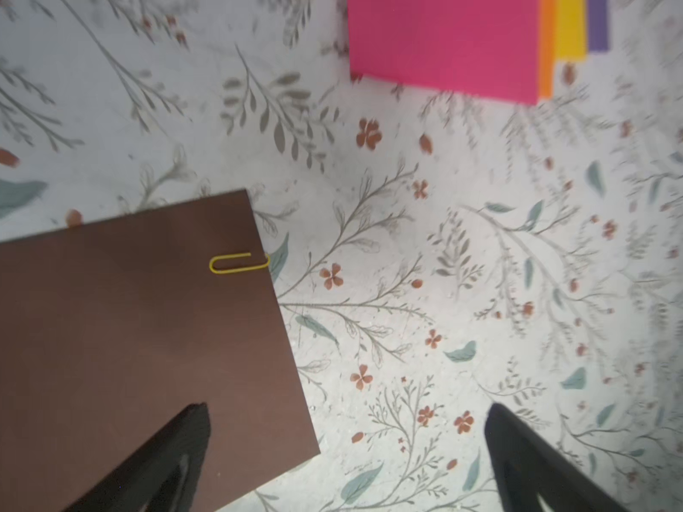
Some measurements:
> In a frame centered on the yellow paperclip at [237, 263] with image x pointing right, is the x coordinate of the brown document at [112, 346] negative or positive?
negative
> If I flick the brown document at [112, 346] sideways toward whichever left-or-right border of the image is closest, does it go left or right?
left
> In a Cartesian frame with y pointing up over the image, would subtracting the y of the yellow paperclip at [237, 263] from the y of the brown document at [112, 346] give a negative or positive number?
negative
